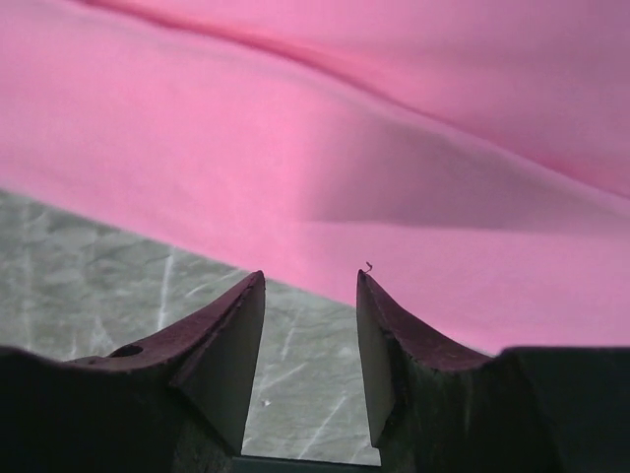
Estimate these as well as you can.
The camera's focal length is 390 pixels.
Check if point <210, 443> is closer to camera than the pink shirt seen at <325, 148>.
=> yes
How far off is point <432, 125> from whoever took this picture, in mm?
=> 155 mm
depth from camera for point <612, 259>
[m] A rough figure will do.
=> 0.18 m
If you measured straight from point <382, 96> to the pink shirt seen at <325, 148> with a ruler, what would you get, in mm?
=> 31 mm
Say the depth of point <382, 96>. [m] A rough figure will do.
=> 0.15 m
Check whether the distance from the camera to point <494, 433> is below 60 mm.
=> yes
